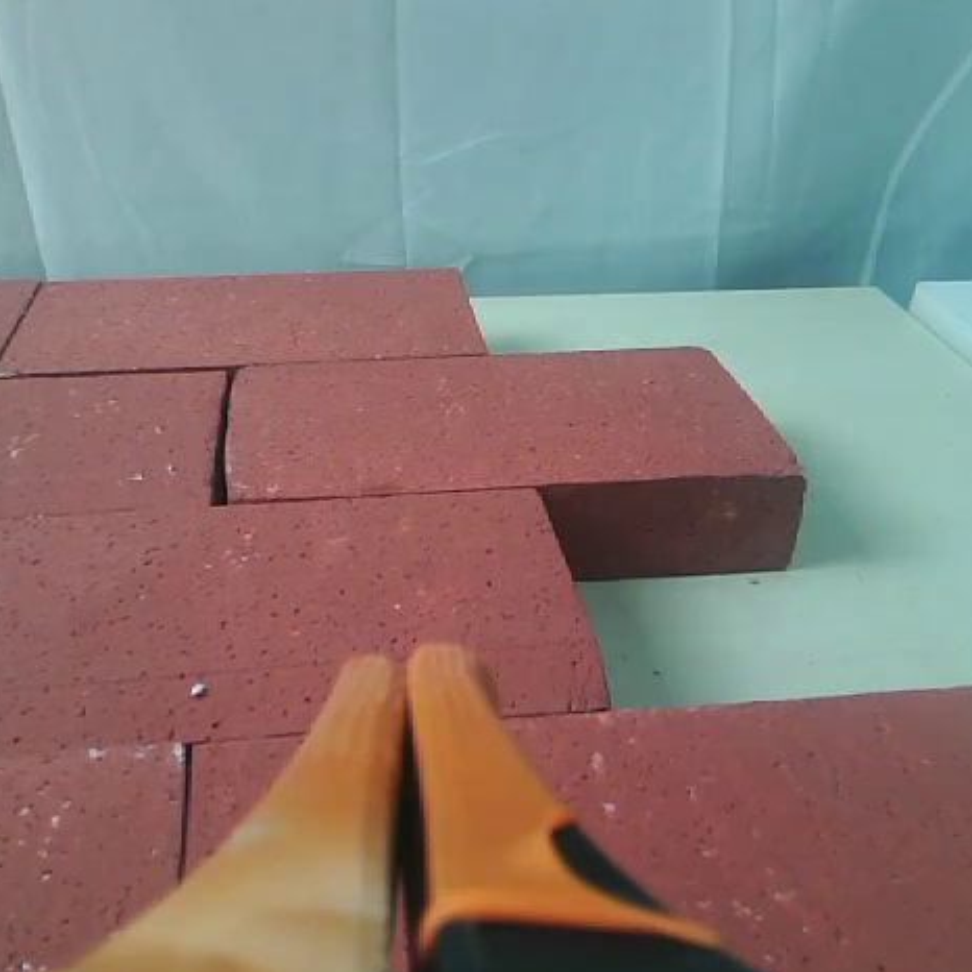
Operator: Distance, please: fingertips to the bricks near (211, 595).
Robot: about 24.0 cm
